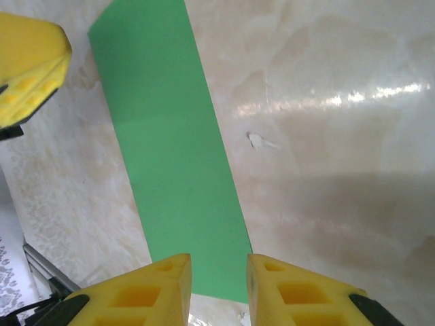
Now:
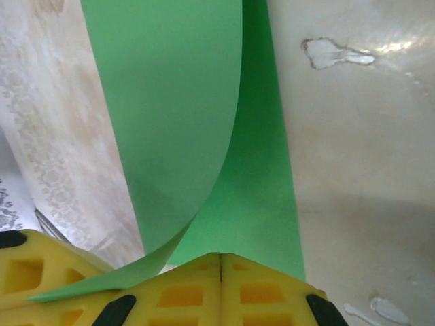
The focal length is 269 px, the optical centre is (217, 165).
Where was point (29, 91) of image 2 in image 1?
[45, 137]
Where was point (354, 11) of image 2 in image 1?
[267, 124]
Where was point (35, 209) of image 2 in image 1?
[25, 243]
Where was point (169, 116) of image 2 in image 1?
[171, 166]
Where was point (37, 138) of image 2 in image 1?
[43, 176]
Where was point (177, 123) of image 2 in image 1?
[176, 171]
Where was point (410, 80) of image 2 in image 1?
[293, 157]
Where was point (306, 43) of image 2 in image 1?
[248, 134]
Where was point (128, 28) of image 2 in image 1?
[145, 109]
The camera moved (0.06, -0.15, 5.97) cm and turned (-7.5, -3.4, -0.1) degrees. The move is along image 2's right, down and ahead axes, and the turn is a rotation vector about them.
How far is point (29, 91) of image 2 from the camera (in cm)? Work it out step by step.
In image 1: (45, 137)
Lens distortion: small
With the camera's turn undone = (45, 137) rotated by (7.5, 3.4, 0.1) degrees = (63, 102)
Parallax in x = 63 - 29 = 34 px
Pixels from centre = 63 - 217 = -154 px
Depth = (focal length * move right - pixels from centre * move ahead) / parallax = (269 * 0.06 - (-154) * 5.97) / 34 = (16.14 - (-919.38)) / 34 = 935.52 / 34 = 27.5 cm
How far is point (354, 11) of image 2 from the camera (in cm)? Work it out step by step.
In image 1: (267, 124)
Lens distortion: small
With the camera's turn undone = (267, 124) rotated by (7.5, 3.4, 0.1) degrees = (286, 86)
Parallax in y = 86 - 11 = 75 px
Pixels from centre = 86 - 165 = -79 px
Depth = (focal length * move down - pixels from centre * move ahead) / parallax = (269 * (-0.15) - (-79) * 5.97) / 75 = (-40.35 - (-471.63)) / 75 = 431.28 / 75 = 5.8 cm
